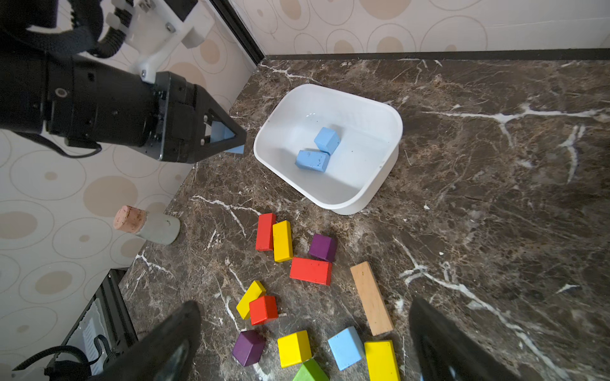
If the robot's rightward approach in the camera view was meant to end in line with the blue cube at column 346, row 344, which error did it make, overshot or stopped short? -> Stopped short.
Viewing the camera frame correctly, on which side of the gripper is the blue cube at column 346, row 344, left or right? -> Right.
